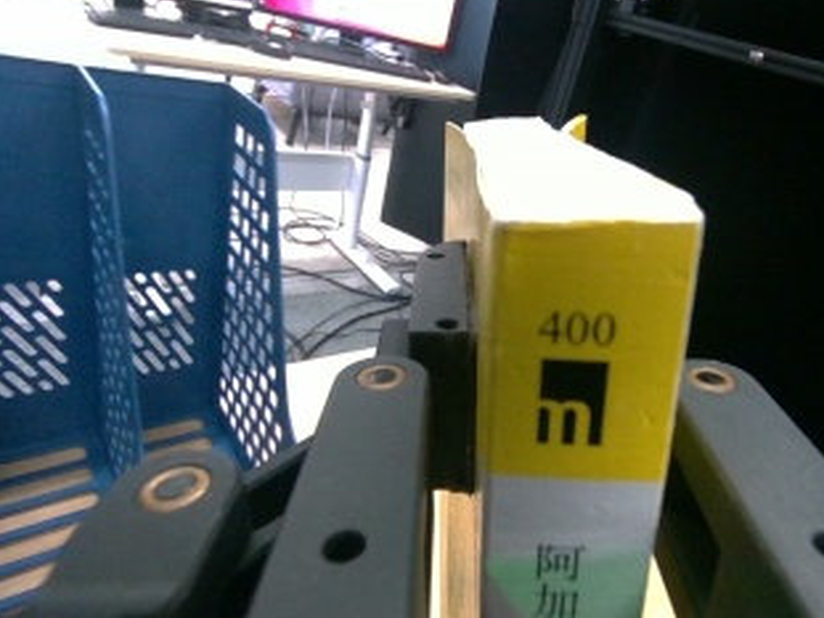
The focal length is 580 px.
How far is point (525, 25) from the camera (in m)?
1.614
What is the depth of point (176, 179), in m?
0.380
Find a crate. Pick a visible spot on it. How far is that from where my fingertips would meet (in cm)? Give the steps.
Where the fingertips would meet: pixel (525, 338), depth ≈ 11.4 cm
Crate: pixel (194, 133), depth ≈ 37.4 cm
Forward = object depth - fingertip depth = 37.4 - 11.4 = 26.0 cm
Right of the fingertips ≈ -19.4 cm
Down from the fingertips ≈ -11.6 cm
Distance = sqrt(forward^2 + right^2 + down^2) = sqrt(26.0^2 + (-19.4)^2 + (-11.6)^2) = 34.5 cm
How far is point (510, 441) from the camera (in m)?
0.063
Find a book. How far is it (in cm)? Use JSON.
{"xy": [581, 229], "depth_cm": 5.5}
